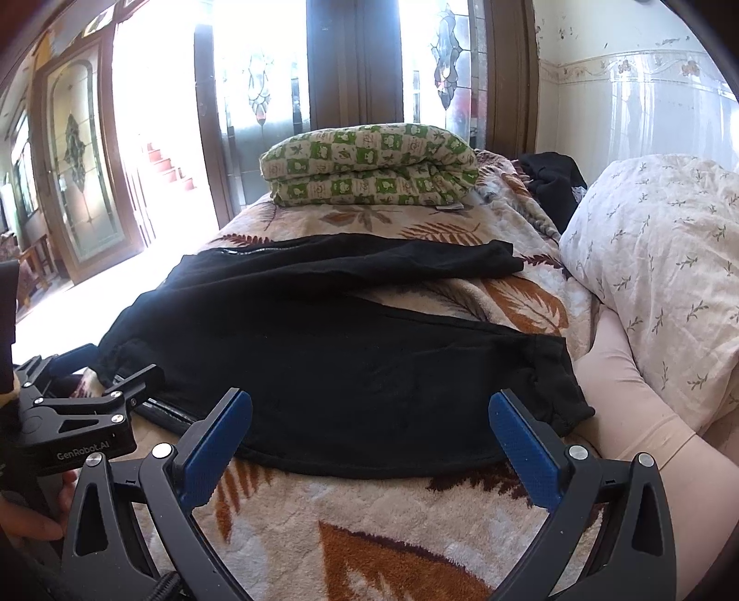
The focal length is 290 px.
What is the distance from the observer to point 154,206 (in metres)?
1.673

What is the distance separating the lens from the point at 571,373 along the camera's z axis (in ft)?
0.701

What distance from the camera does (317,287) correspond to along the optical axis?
1.029 feet

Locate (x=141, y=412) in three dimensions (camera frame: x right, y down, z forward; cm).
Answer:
(-21.2, 9.7, 19.0)

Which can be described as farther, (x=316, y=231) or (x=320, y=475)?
(x=316, y=231)

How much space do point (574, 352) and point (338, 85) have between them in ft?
4.121

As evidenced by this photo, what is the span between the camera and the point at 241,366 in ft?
0.803

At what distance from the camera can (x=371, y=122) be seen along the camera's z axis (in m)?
1.021

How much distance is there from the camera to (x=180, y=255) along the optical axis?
4.778ft

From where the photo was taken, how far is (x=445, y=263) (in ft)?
1.119

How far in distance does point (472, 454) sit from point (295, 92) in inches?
55.01

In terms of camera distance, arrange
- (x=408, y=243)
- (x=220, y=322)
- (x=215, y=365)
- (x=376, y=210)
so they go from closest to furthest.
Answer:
1. (x=215, y=365)
2. (x=220, y=322)
3. (x=408, y=243)
4. (x=376, y=210)

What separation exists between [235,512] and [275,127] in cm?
141.9

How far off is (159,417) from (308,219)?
1.343ft

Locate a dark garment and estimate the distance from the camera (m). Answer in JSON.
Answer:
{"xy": [554, 184], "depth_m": 0.436}

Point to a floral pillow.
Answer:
(655,258)

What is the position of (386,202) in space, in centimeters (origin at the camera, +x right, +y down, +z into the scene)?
(4.1, -22.3, 57.2)

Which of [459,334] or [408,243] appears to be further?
[408,243]

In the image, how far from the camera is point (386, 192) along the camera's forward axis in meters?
0.557
